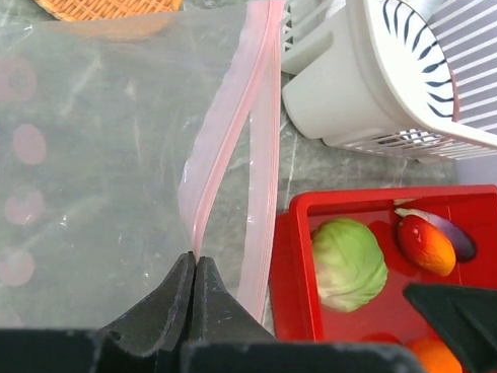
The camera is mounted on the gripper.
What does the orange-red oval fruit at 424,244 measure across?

Looks like 5.9 centimetres.

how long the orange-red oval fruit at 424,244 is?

I'd guess 8.9 centimetres.

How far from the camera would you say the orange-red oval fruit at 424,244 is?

Depth: 52.6 centimetres.

